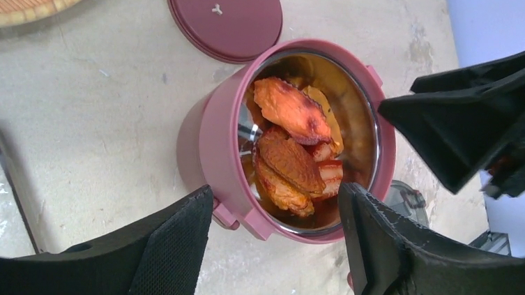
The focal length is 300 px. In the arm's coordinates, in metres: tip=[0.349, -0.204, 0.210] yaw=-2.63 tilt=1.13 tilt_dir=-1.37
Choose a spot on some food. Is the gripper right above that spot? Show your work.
Food: pixel (291, 111)
Where the gripper would land: (251, 186)
Error right in the image ≈ 0.047 m
Error up in the image ≈ 0.061 m
Image right, in the arm's axes = (cos(yaw), sin(yaw)) = (cos(-2.63), sin(-2.63)) = (-0.872, -0.490)
Image up, in the arm's axes = (-sin(yaw), cos(yaw)) = (0.490, -0.872)
Move = error right · image right + error up · image up = 0.047 · (-0.872, -0.490) + 0.061 · (0.490, -0.872) = (-0.011, -0.076) m
Target = tip + move = (0.349, -0.204) + (-0.011, -0.076) = (0.338, -0.280) m
Length of the move = √((-0.011)² + (-0.076)²) = 0.077 m
Lined up (within 0.02 m)? 0.077 ≥ 0.02, so no
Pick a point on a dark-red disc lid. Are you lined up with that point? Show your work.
Dark-red disc lid: pixel (226, 9)
Where the gripper would land: (251, 186)
Error right in the image ≈ 0.027 m (as if seen from straight overhead; perspective puts the point's pixel left of the landing spot)
Error up in the image ≈ 0.205 m
Image right, in the arm's axes = (cos(yaw), sin(yaw)) = (cos(-2.63), sin(-2.63)) = (-0.872, -0.490)
Image up, in the arm's axes = (-sin(yaw), cos(yaw)) = (0.490, -0.872)
Move = error right · image right + error up · image up = 0.027 · (-0.872, -0.490) + 0.205 · (0.490, -0.872) = (0.077, -0.192) m
Target = tip + move = (0.349, -0.204) + (0.077, -0.192) = (0.426, -0.396) m
Length of the move = √(0.077² + (-0.192)²) = 0.207 m
Lined up (within 0.02 m)? 0.207 ≥ 0.02, so no
